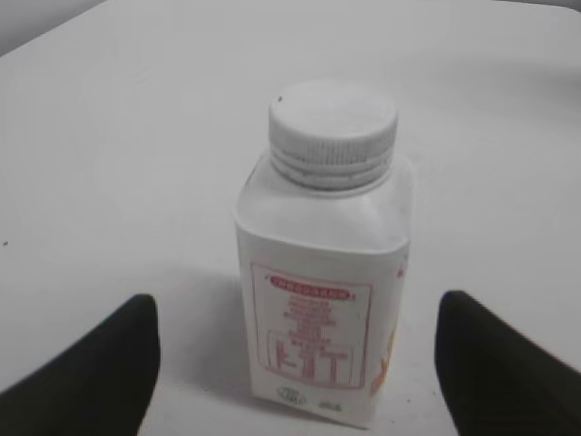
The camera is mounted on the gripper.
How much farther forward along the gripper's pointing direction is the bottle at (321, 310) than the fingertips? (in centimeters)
2.4

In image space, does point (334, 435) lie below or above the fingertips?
below

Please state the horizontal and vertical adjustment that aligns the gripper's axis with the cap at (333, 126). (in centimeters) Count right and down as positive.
[1.0, -4.5]

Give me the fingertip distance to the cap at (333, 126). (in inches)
2.1

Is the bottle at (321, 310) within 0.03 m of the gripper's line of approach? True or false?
true

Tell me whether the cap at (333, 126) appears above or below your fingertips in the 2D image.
above

